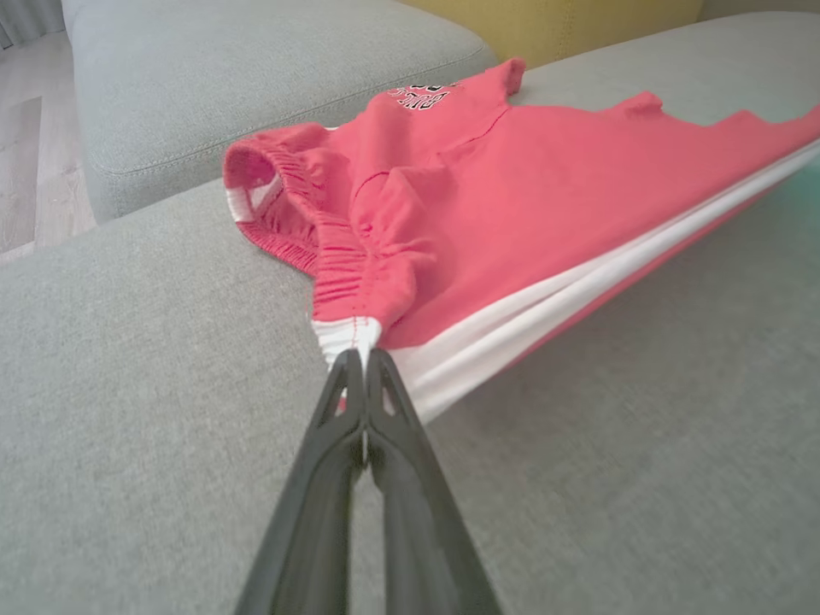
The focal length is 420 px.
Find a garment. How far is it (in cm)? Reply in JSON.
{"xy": [470, 212], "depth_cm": 20.5}
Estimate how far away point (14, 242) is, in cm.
101.1
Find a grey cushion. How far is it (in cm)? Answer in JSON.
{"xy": [201, 73], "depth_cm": 51.2}
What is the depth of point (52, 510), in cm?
16.0
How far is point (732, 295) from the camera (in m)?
0.178
